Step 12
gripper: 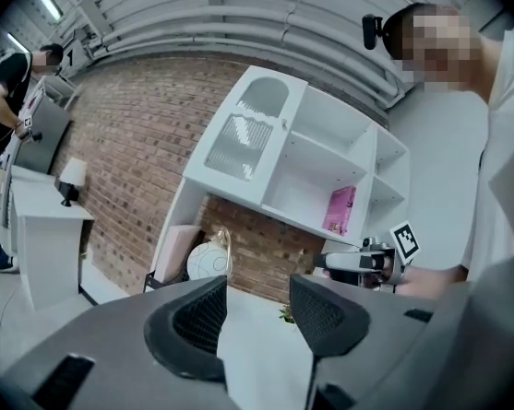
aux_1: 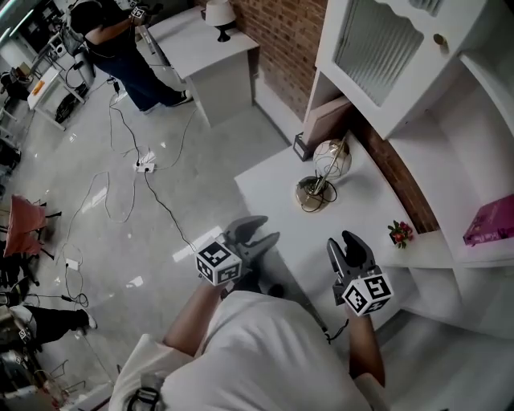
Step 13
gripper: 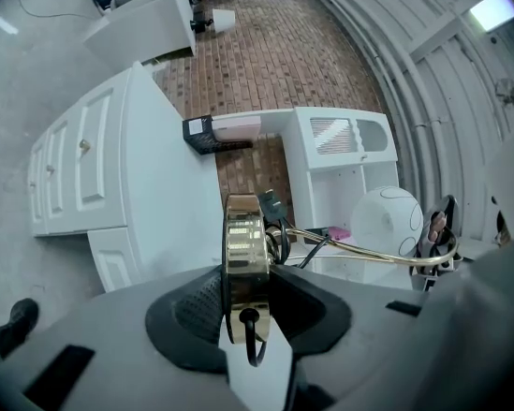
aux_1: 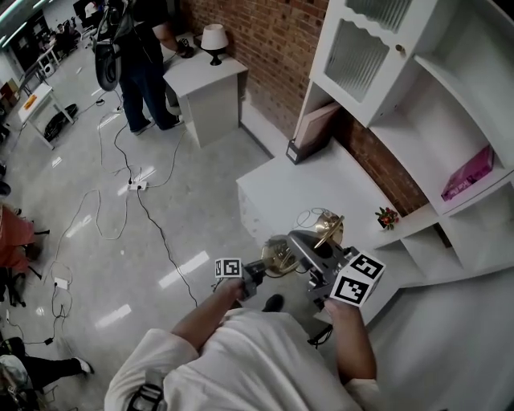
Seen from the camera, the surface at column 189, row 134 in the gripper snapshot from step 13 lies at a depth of 495mm.
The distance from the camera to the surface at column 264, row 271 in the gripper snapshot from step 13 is 96mm.
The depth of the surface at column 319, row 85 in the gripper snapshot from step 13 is 870mm.
